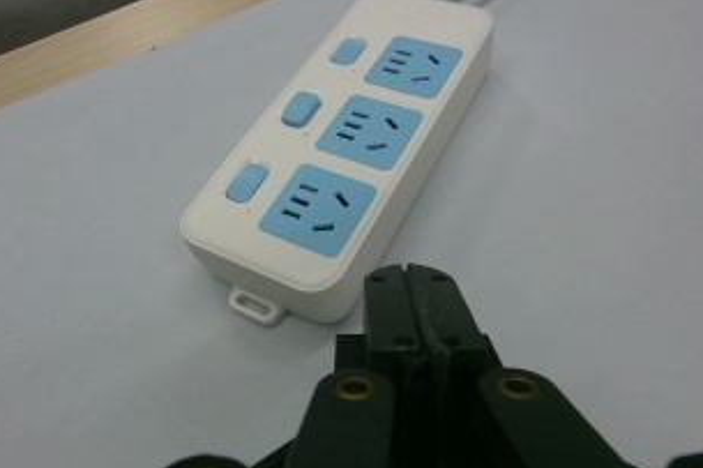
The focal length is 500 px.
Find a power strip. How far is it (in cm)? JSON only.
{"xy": [293, 215], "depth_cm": 18.7}
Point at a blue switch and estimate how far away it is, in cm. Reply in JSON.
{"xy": [254, 174], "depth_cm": 19.8}
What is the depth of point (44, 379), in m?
0.19
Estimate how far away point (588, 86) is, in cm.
24.4
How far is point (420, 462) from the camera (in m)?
0.08
